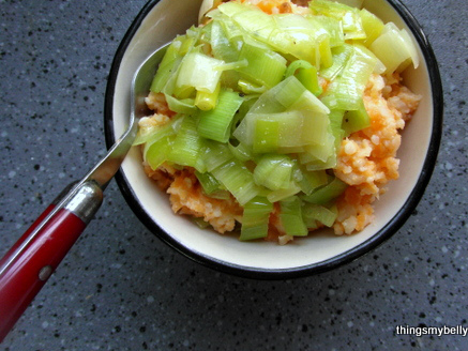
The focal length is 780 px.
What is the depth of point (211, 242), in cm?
32.2
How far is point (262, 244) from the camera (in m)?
0.328
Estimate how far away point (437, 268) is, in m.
0.367
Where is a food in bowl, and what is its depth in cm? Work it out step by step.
Pixel: (280, 111)
Opposite edges: (162, 188), (404, 30)
Apparent span = √((404 - 162)² + (188 - 30)²) = 289 px
Real span ≈ 11.5 cm
Depth = focal length · real span / apparent span = 780 · 11.5 / 289 = 31.0 cm
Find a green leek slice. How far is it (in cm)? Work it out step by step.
Pixel: (220, 117)
Opposite edges: (207, 138), (236, 92)
Apparent span = √((236 - 207)² + (138 - 92)²) = 54 px
Real span ≈ 2.1 cm
Depth = focal length · real span / apparent span = 780 · 2.1 / 54 = 30.3 cm
